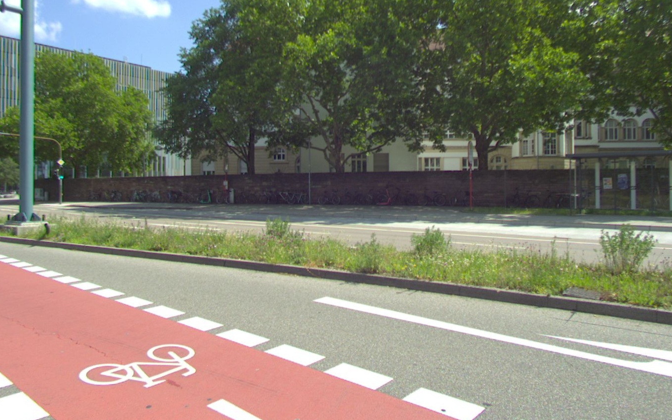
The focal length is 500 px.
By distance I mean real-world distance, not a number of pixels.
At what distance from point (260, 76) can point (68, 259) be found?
76.5ft

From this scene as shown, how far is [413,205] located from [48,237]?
23549 millimetres

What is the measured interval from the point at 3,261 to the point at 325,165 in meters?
36.1

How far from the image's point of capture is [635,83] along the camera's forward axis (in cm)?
2588

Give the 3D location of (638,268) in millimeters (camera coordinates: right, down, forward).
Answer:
(3915, 731, 6574)

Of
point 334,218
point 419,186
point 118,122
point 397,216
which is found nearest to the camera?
point 397,216

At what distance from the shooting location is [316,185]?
35058 millimetres

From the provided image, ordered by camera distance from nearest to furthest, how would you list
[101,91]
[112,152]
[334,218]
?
1. [334,218]
2. [101,91]
3. [112,152]

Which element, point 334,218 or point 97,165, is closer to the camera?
point 334,218

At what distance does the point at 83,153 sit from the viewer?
2182 inches

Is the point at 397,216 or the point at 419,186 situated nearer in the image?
the point at 397,216

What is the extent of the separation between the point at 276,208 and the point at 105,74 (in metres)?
32.8

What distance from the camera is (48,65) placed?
5201 centimetres

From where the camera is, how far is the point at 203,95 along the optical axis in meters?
34.4

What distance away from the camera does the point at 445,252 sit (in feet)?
26.8

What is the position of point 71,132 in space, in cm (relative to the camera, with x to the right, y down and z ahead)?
(-2719, -771, 4992)

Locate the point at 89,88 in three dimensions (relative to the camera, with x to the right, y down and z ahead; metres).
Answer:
(-24.65, -11.82, 48.25)

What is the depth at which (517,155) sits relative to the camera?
57.0 meters

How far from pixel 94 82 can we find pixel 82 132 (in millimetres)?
5162

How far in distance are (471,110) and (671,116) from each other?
1141 centimetres

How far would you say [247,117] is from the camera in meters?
36.5

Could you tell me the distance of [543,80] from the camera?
23.1m
